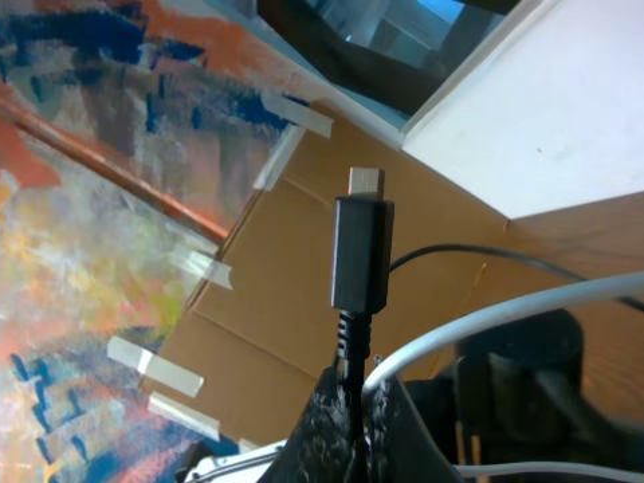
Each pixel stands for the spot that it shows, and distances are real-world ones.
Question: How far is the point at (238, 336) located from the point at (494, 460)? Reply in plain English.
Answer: 85.2 centimeters or so.

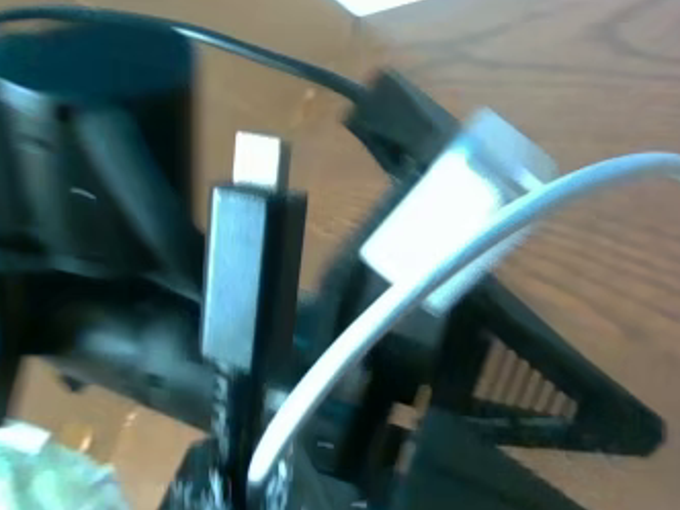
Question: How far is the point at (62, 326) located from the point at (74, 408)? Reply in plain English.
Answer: 87.8 centimeters or so.

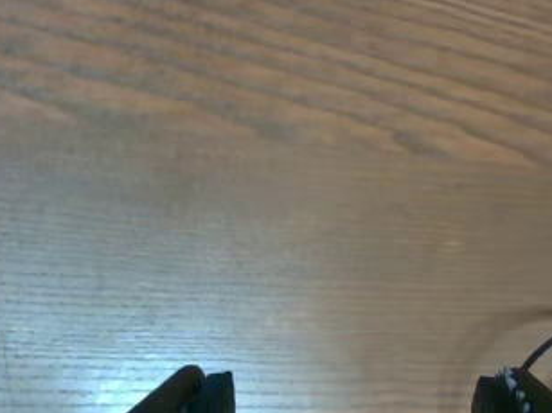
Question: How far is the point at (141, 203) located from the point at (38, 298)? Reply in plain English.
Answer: 6.7 centimeters or so.

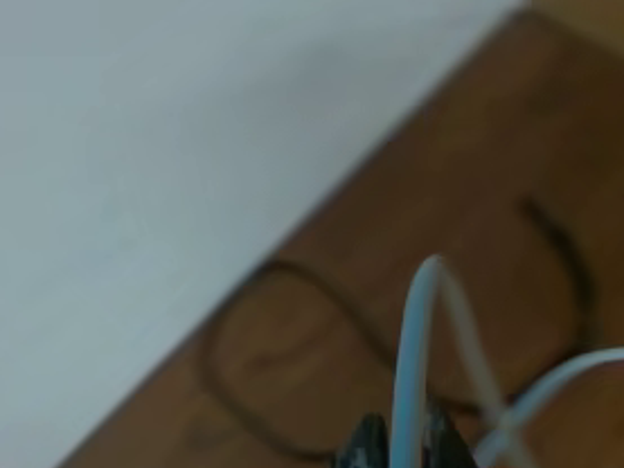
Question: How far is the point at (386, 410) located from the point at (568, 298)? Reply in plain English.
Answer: 15.5 centimeters or so.

